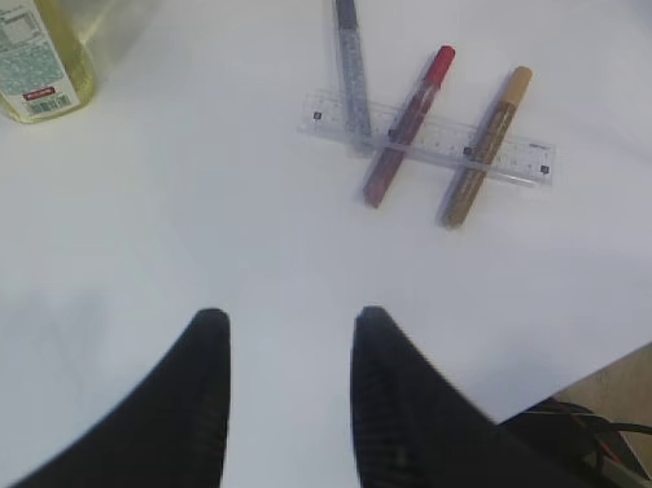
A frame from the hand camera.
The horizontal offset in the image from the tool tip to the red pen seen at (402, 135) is 7.6 cm right.
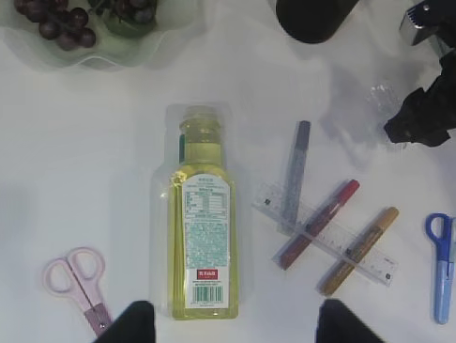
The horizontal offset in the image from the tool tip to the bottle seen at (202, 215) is 2.7 cm left.
